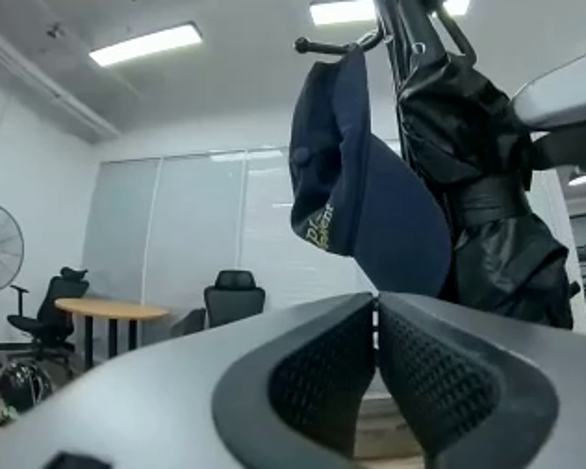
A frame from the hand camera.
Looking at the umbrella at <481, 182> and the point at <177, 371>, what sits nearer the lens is the point at <177, 371>.
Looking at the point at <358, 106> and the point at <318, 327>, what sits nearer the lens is the point at <318, 327>.
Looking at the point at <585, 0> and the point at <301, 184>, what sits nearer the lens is the point at <301, 184>.
